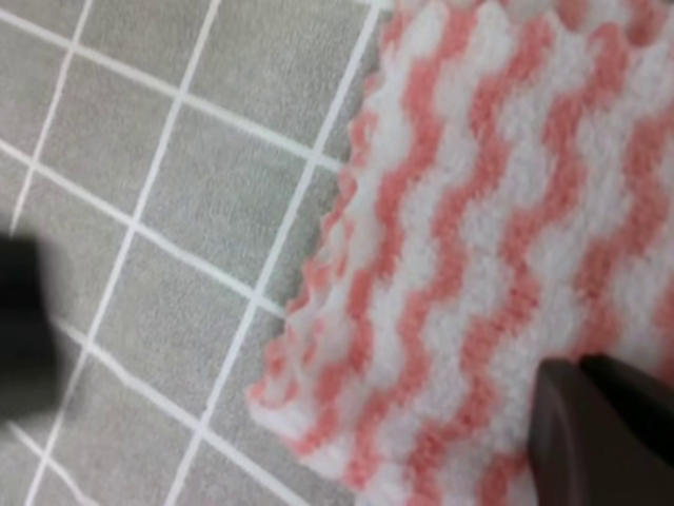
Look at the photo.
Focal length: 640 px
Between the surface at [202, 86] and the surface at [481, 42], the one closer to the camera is the surface at [481, 42].
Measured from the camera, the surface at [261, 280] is 166 mm away.
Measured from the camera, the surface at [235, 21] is 172 mm away.
